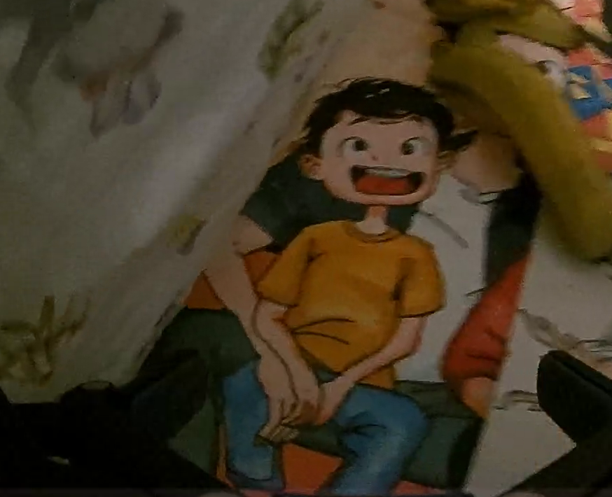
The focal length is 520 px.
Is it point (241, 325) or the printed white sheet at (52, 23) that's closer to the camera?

the printed white sheet at (52, 23)

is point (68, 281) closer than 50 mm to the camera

nope

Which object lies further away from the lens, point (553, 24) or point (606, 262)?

point (553, 24)

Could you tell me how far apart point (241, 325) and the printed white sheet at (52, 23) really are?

156 mm

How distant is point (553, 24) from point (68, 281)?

276 mm

